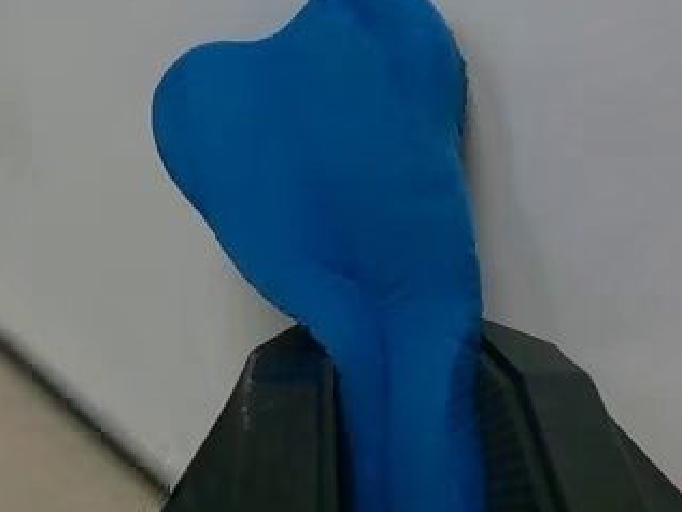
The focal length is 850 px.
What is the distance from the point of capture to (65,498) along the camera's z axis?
0.475ft

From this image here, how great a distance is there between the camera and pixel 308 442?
0.229ft

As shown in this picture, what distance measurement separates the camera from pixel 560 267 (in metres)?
0.105

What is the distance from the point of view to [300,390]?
7.6 cm

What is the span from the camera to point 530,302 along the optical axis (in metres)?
0.107

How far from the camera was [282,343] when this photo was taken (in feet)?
0.291

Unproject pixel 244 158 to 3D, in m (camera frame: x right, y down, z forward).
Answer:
(-0.011, -0.011, 0.097)

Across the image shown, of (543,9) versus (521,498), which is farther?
(543,9)

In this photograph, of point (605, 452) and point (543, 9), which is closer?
point (605, 452)

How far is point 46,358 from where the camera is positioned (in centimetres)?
14.4

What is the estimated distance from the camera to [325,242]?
0.306ft

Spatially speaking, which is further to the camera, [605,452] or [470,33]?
[470,33]

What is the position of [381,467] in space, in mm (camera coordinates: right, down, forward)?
(4, 20, 82)

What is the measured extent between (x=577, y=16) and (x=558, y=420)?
48mm

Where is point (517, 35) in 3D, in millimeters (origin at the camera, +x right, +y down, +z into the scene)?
(20, -26, 100)

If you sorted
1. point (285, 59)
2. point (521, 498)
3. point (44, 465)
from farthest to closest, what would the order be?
point (44, 465), point (285, 59), point (521, 498)

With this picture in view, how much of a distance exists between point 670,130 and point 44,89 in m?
0.085

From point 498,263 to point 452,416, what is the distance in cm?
3.1

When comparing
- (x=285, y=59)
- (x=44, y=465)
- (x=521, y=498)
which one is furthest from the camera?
(x=44, y=465)

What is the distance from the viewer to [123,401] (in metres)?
0.139

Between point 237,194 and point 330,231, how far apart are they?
0.038 feet

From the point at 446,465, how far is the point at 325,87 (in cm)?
4.3

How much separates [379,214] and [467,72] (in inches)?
0.87
